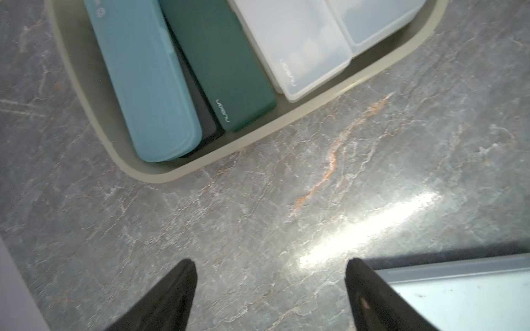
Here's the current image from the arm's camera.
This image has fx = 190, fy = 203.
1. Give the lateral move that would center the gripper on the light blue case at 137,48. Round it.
Left 14 cm.
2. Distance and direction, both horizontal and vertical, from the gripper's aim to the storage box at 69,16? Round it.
Left 21 cm; up 13 cm.
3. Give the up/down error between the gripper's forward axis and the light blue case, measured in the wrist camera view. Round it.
Up 10 cm.
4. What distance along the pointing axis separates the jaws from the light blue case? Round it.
17 cm.
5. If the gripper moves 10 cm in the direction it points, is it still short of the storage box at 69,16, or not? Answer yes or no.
Yes.
